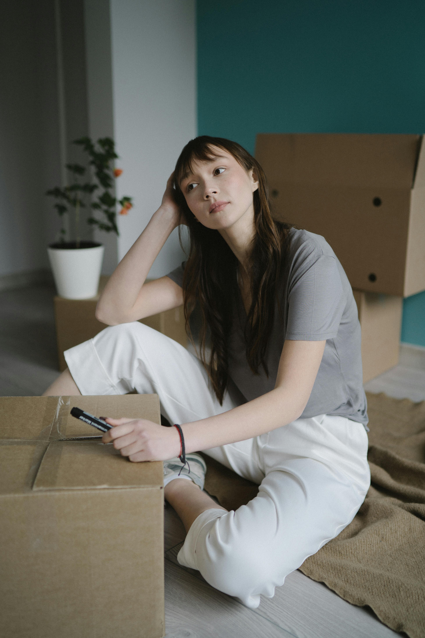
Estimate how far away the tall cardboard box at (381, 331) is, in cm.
194.3
